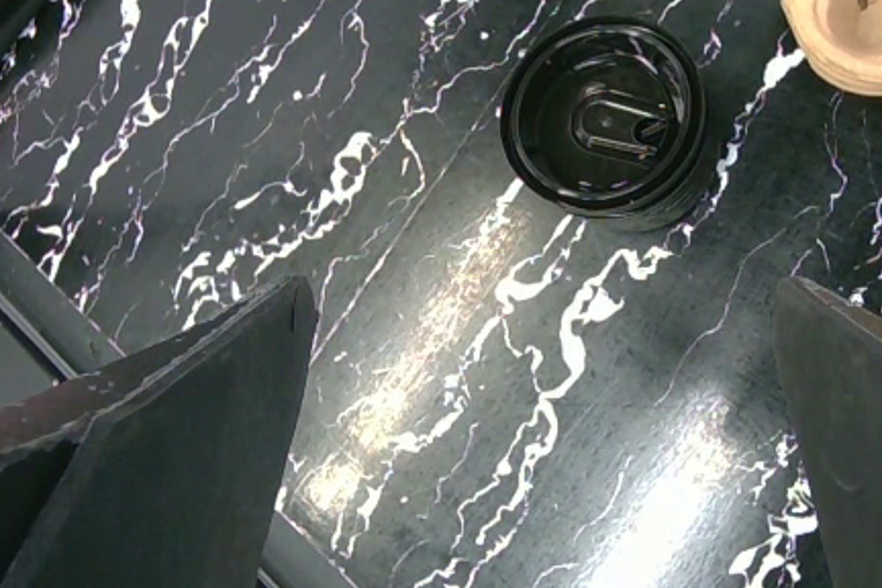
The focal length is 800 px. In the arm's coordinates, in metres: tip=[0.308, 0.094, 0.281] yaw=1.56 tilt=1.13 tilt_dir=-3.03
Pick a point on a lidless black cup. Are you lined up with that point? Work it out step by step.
Lidless black cup: at (607, 133)
Spot straight below the gripper: (685, 356)
Error right in the image ≈ -0.021 m
Error up in the image ≈ 0.094 m
Image right, in the arm's axes = (cos(yaw), sin(yaw)) = (cos(1.56), sin(1.56)) = (0.011, 1.000)
Image up, in the arm's axes = (-sin(yaw), cos(yaw)) = (-1.000, 0.011)
Move = error right * image right + error up * image up = -0.021 * (0.011, 1.000) + 0.094 * (-1.000, 0.011) = (-0.094, -0.020) m
New position = tip + move = (0.308, 0.094) + (-0.094, -0.020) = (0.214, 0.074) m
Length of the move = sqrt((-0.094)^2 + (-0.020)^2) = 0.096 m
Lined up (within 0.02 m)? 0.096 >= 0.02, so no
